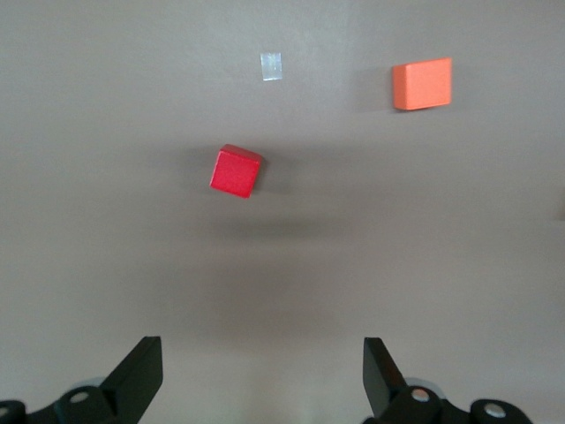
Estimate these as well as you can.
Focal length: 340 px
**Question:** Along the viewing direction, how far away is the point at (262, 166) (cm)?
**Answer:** about 44.9cm

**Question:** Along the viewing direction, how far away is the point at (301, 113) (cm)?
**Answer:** about 42.7cm

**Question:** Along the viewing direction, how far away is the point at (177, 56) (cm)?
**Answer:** about 39.9cm

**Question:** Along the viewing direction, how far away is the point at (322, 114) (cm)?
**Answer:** about 42.8cm

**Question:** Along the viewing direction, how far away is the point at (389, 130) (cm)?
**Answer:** about 43.7cm

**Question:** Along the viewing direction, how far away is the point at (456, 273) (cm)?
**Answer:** about 51.3cm

